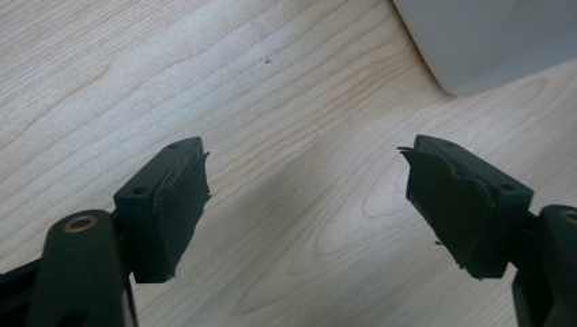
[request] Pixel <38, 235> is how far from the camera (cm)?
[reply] 13.0
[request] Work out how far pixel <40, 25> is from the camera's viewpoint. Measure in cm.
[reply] 13.5
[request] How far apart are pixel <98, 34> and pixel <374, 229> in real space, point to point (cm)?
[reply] 16.2
